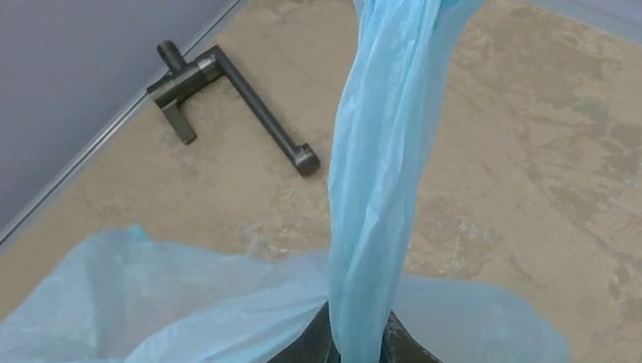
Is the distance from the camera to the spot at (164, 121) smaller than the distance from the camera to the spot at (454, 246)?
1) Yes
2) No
2) No
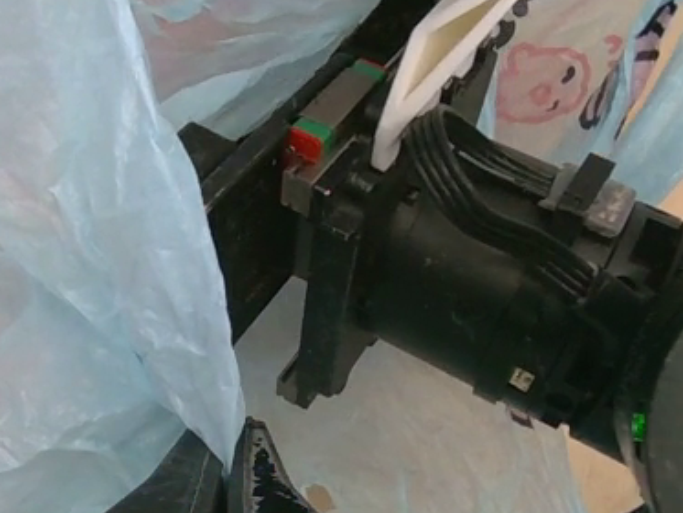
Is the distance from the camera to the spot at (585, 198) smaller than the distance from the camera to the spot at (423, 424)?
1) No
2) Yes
2) Yes
